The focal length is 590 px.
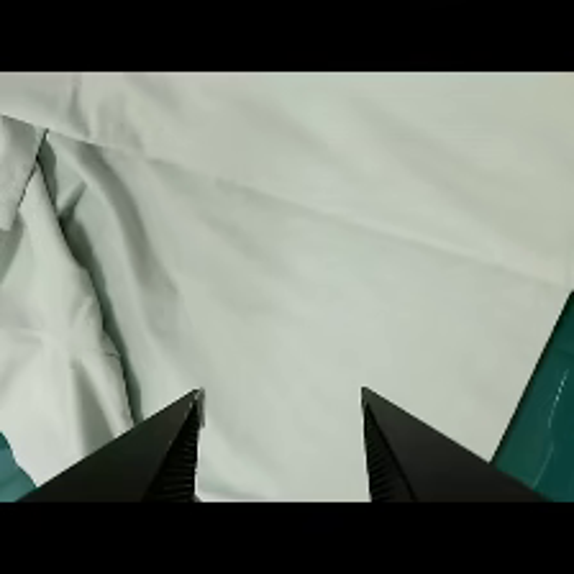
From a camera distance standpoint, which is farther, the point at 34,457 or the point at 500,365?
the point at 34,457

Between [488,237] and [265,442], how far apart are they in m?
0.203

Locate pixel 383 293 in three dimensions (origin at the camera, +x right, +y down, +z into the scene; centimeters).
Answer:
(8.4, -1.6, 36.8)

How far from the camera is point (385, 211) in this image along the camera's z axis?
1.176ft

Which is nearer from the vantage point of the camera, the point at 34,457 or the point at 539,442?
the point at 539,442

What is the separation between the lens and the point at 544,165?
31.9cm

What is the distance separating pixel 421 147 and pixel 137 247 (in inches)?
8.47

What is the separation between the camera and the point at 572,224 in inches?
12.51

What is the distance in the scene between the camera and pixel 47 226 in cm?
47.0

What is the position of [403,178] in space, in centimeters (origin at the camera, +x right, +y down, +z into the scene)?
(9.2, -8.4, 35.1)

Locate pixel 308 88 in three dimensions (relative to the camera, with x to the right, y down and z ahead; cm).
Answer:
(3.7, -14.5, 37.0)

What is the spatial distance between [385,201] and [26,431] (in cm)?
36.5

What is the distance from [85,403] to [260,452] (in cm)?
15.2

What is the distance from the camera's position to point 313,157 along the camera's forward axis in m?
0.373

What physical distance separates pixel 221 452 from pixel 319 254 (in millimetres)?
166

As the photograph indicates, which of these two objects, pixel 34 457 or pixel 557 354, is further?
pixel 34 457

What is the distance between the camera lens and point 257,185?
393mm

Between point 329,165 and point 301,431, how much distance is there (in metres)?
0.180

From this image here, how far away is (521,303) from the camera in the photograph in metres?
0.334

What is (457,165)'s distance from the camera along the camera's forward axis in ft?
1.107

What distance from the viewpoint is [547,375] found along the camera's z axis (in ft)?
1.103
